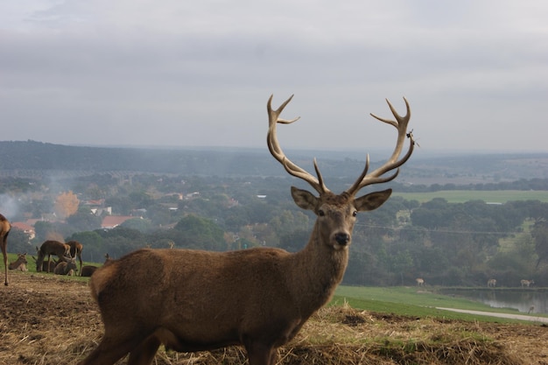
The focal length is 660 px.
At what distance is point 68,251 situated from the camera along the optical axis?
2472 centimetres

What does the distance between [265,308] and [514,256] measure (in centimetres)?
5799

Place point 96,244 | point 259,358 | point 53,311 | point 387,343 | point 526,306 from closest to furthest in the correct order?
1. point 259,358
2. point 387,343
3. point 53,311
4. point 526,306
5. point 96,244

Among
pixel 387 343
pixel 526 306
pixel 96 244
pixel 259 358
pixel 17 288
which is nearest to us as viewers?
pixel 259 358

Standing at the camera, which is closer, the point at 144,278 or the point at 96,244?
the point at 144,278

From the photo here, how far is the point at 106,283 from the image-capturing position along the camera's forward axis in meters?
7.13

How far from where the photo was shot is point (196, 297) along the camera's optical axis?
281 inches

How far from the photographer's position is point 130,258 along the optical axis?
7.34 m

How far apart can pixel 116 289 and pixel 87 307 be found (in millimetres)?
5527

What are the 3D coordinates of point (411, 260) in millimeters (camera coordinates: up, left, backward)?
(-7036, -12372, -59781)

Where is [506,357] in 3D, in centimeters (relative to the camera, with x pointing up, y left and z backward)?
(-244, -323, -921)

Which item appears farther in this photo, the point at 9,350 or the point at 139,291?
the point at 9,350

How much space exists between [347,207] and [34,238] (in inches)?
2954

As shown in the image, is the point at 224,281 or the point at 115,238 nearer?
the point at 224,281

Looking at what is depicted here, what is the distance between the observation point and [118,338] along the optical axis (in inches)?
273

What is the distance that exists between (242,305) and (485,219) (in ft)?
249

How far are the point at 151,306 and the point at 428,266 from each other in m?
54.4

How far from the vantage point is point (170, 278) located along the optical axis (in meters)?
7.17

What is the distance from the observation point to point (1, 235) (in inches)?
667

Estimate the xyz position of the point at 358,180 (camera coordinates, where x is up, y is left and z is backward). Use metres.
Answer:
(0.02, -0.97, -7.59)

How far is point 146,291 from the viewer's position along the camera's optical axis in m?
7.04

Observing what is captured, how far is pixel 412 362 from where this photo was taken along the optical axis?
8.90 m

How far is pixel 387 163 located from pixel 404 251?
57.8 m
